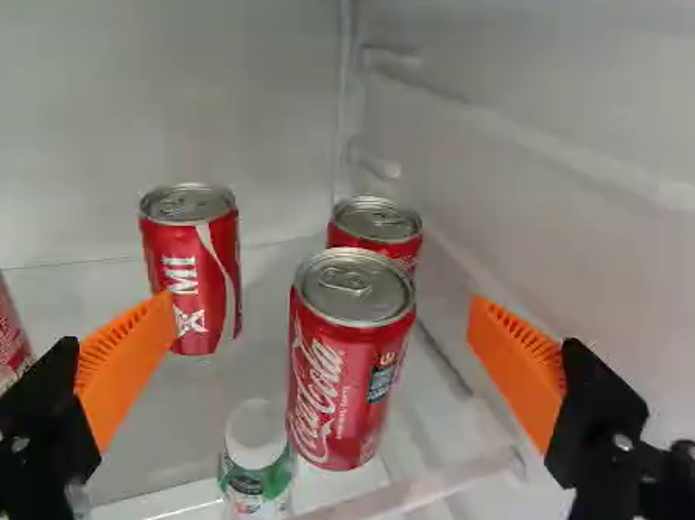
### Edge to edge, how wide is the red can at column 352, row 361?
5 centimetres

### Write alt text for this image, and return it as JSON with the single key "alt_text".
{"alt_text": "Orange gripper fingers reaching toward red soda cans and a small bottle inside a white refrigerator-like compartment"}

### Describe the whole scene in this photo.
Several red drink cans and a small bottle stand inside a pale, smooth-walled space that looks like the inside of a refrigerator. Two orange, ribbed gripper fingers on black mounts reach in from the left and right. The walls on the right have molded ridges that look like shelf supports.

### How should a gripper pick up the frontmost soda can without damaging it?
Close gently around the middle of its sides and lift it straight up, using just enough force to avoid denting the thin metal.

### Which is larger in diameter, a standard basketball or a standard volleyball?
A standard basketball is larger in diameter than a standard volleyball.

### How long is it, the red can at column 352, row 361?
11 centimetres

### The red can at column 352, row 361 or the small white-capped bottle at column 259, row 461, farther from camera?
the small white-capped bottle

